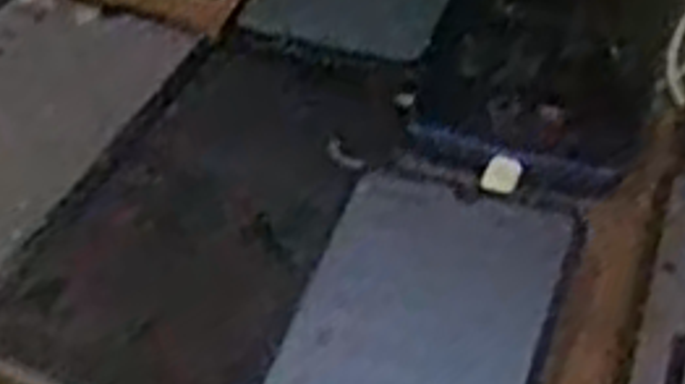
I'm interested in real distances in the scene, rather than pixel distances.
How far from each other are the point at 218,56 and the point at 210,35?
0.053 feet

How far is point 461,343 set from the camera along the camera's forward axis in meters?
0.483

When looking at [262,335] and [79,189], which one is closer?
[262,335]

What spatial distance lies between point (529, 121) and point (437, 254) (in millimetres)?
85

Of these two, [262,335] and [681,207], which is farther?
[681,207]

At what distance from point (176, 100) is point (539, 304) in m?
0.151

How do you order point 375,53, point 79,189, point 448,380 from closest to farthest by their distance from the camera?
point 448,380 < point 79,189 < point 375,53

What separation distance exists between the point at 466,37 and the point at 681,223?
11.4cm

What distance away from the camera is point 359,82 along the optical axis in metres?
0.592

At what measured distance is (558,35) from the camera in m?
0.609

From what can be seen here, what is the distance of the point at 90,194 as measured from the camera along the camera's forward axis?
53.7 centimetres

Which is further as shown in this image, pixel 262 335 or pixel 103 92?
pixel 103 92

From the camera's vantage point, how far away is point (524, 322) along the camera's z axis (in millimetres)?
491

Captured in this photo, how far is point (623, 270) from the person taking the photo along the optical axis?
522 mm

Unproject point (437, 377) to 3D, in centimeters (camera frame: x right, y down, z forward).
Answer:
(2.6, 5.1, 47.2)

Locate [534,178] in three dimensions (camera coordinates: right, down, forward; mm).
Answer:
(63, -4, 562)

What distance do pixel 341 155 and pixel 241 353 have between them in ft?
0.328

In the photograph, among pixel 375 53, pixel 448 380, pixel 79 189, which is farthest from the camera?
pixel 375 53

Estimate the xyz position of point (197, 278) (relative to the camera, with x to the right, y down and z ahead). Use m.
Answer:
(-0.042, 0.025, 0.507)

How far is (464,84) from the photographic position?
59.2cm

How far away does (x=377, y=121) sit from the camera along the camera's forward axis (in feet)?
1.895

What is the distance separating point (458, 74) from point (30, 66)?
146 millimetres

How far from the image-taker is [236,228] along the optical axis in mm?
527
